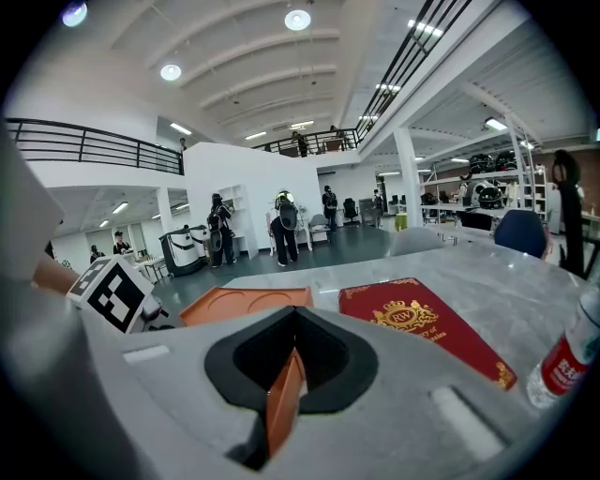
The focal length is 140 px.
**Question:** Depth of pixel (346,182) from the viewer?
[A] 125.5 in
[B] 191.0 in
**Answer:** [B] 191.0 in

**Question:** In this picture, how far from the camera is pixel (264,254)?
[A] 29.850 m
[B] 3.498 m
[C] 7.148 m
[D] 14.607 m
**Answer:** [B] 3.498 m

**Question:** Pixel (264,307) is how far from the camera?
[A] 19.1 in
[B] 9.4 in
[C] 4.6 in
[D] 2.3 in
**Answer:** [B] 9.4 in

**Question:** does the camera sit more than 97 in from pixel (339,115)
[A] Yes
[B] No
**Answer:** [A] Yes

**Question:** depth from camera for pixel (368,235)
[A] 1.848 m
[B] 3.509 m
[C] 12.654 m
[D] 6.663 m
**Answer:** [B] 3.509 m

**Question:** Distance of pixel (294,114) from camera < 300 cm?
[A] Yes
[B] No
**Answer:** [B] No

